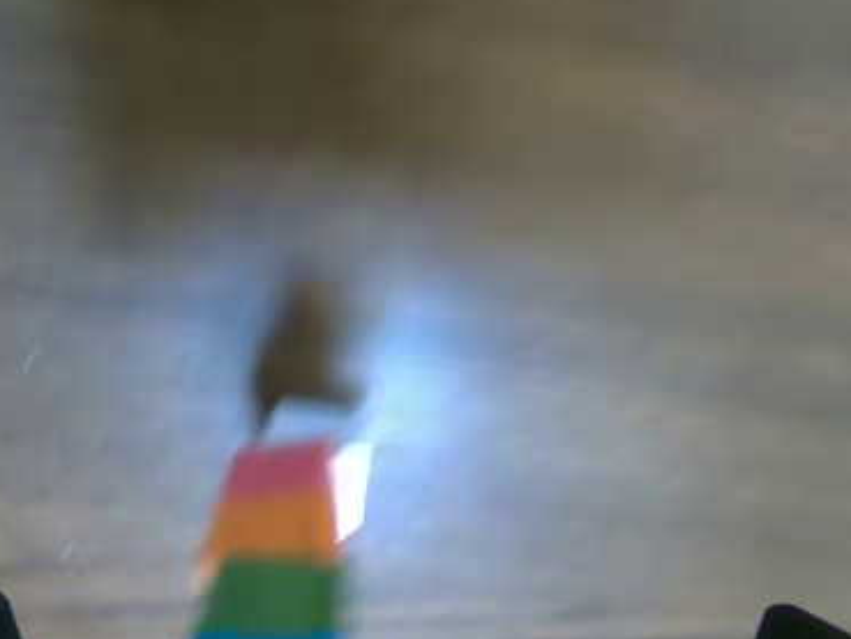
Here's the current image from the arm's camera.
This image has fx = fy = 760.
How wide must the gripper open to fit around the green cube?
A. 4.6 centimeters B. 2.4 centimeters C. 1.3 centimeters
Answer: B. 2.4 centimeters
Give the depth of the green cube relative to the camera.
A. 61.8 centimeters B. 6.5 centimeters C. 13.8 centimeters D. 29.2 centimeters
Answer: C. 13.8 centimeters
